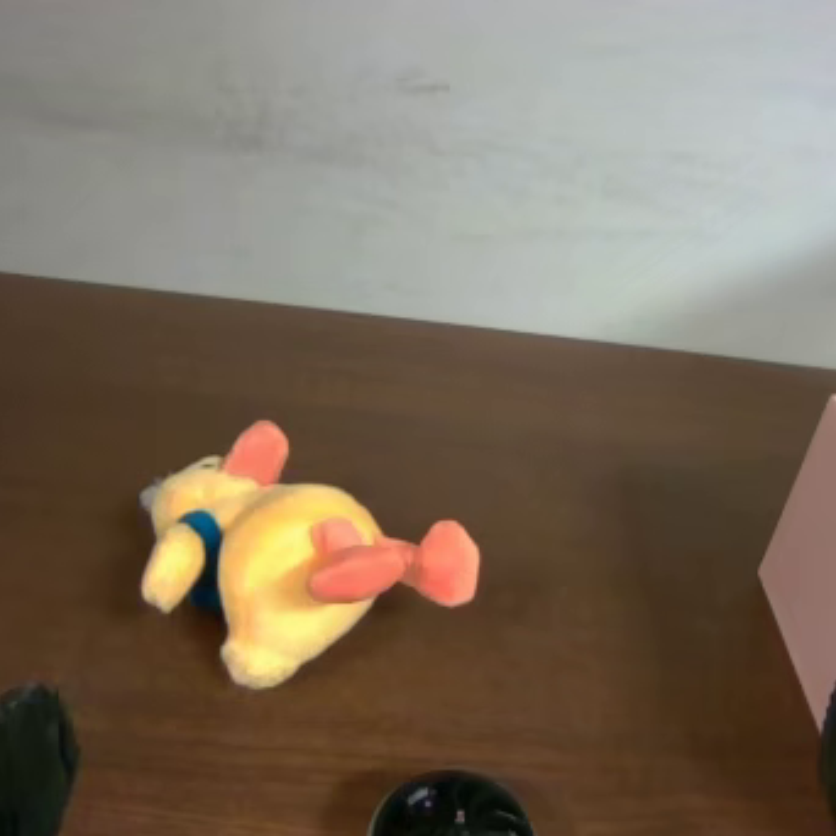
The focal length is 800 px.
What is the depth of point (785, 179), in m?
0.56
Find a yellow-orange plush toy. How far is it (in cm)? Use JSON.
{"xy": [279, 553], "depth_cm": 29.5}
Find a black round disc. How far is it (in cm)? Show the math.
Pixel: (453, 832)
Edge pixels: (370, 825), (529, 825)
Size in pixels = 529 - 370 = 159 px
Actual size: about 4.9 cm
Distance = focal length * actual size / size in pixels = 800 * 4.9 / 159 = 24.7 cm
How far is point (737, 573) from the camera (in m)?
0.40
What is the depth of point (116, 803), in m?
0.26
